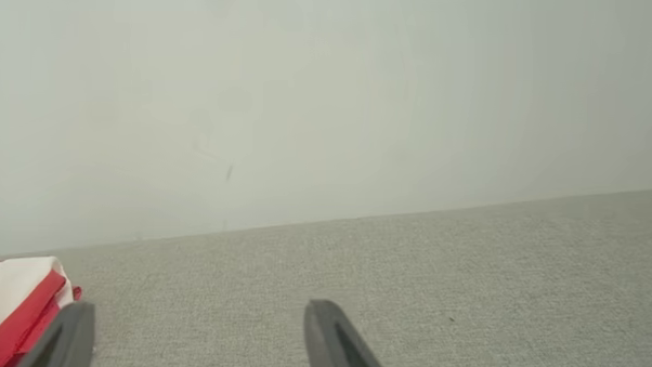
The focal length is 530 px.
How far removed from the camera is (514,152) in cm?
57.1

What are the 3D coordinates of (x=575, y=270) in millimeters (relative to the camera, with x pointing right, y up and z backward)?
(140, -51, -330)

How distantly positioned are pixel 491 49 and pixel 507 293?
11.58 inches

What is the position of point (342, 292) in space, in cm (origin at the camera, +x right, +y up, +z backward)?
(1.0, -6.4, -31.1)

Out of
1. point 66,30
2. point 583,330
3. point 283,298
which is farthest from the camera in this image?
point 66,30

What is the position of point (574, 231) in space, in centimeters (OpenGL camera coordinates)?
(15.9, -3.3, -38.1)

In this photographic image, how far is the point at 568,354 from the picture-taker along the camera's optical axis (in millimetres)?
258

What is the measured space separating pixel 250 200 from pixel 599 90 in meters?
0.341

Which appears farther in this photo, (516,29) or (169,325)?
(516,29)

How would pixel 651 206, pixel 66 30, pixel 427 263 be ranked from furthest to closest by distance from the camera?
pixel 66 30
pixel 651 206
pixel 427 263

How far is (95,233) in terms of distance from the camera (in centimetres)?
56.8

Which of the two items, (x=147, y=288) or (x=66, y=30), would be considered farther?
(x=66, y=30)

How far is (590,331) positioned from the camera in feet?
0.899

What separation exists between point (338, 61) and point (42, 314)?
36.6 cm

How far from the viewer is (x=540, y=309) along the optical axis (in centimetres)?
29.3

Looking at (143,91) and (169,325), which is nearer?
(169,325)

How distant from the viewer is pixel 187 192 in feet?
1.837

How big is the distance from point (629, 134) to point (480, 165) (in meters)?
0.136

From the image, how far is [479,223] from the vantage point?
0.403 metres

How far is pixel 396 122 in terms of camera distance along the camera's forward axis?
0.554m

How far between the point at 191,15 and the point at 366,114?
0.626ft

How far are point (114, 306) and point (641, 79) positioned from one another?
50.8 cm

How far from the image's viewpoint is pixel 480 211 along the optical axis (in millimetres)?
427
